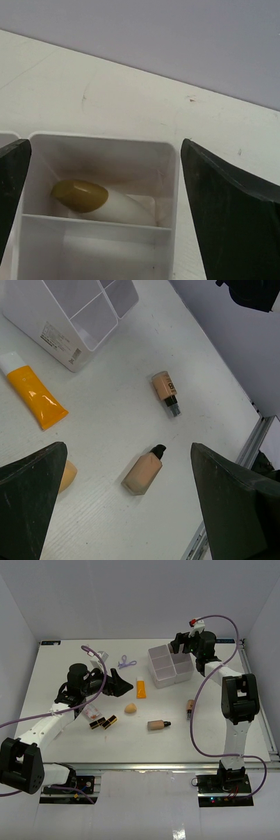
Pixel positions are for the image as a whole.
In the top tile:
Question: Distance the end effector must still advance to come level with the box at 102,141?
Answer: Around 0.5 inches.

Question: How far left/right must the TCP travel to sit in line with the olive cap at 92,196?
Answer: 0.4 inches left.

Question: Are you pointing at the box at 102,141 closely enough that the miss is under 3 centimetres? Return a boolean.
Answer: True

